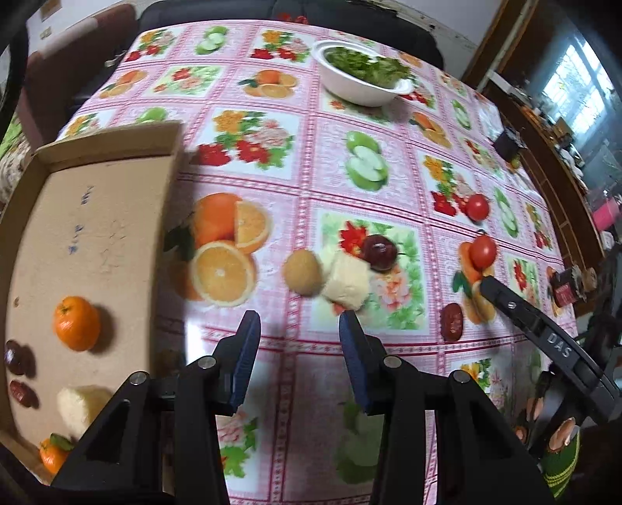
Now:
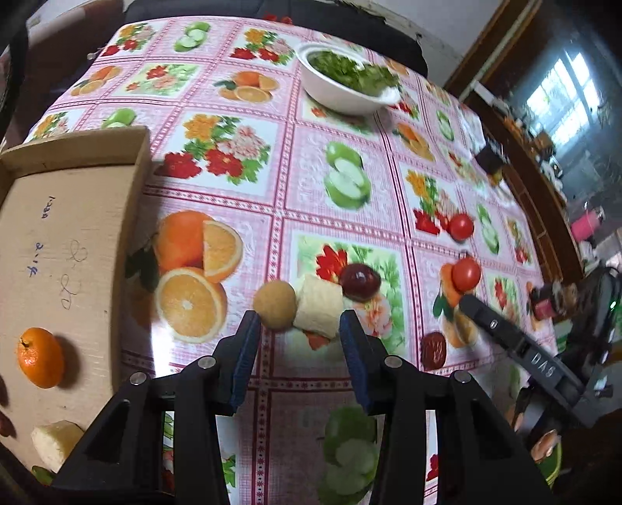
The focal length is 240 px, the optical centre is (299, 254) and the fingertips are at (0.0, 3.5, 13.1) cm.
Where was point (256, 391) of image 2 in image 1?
[283, 352]
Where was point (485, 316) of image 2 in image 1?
[503, 297]
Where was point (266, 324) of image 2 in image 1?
[294, 290]
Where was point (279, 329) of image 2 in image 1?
[306, 295]
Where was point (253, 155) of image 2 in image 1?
[278, 144]
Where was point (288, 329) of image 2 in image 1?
[314, 296]
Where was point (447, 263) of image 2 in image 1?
[465, 242]
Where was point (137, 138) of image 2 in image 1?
[171, 131]
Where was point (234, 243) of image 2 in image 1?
[264, 220]
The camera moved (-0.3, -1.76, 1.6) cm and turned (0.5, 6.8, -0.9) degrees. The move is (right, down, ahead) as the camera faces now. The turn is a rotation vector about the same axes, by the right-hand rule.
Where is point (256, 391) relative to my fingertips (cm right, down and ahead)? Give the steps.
Same point in image 1: (283, 352)
Lens distortion: too large to triangulate
Depth ~ 12.4 cm
Right of the camera ~ -2.5 cm
Down from the camera ~ 8.1 cm
Offset = (right, down, depth) - fingertips = (-2.5, 8.1, 12.4) - (0.0, 3.5, 13.1) = (-2.5, 4.6, -0.7) cm
Between the fingers? no
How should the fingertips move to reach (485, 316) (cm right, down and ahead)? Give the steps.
Same point in image 1: (503, 297)
Lens distortion: too large to triangulate
Depth ~ 13.8 cm
Right of the camera ~ 14.3 cm
Down from the camera ~ 4.8 cm
Offset = (right, down, depth) - fingertips = (14.3, 4.8, 13.8) - (0.0, 3.5, 13.1) = (14.3, 1.3, 0.7) cm
Between the fingers? no
